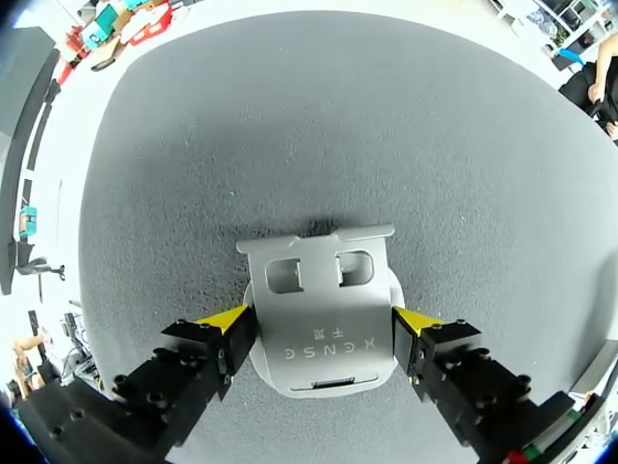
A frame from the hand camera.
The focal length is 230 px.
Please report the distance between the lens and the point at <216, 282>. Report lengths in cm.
11.1 cm from the camera.
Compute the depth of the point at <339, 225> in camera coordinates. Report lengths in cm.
It's roughly 11.1 cm from the lens.
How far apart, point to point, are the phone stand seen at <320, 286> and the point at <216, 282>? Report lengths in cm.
They're about 5.5 cm apart.
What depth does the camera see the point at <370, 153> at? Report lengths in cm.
11.3 cm, roughly.
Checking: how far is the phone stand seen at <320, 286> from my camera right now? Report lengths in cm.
I'd estimate 9.3 cm.
